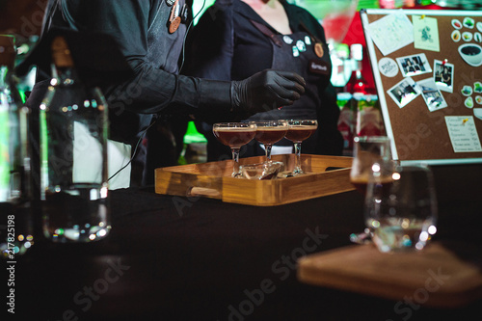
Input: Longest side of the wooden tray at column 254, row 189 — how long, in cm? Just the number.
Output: 37
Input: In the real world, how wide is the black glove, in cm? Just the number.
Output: 9
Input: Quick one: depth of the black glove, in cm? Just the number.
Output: 179
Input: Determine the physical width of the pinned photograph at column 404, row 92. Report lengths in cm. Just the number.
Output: 7
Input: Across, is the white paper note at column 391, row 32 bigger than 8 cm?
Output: yes
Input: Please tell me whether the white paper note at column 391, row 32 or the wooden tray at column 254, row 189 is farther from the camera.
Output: white paper note
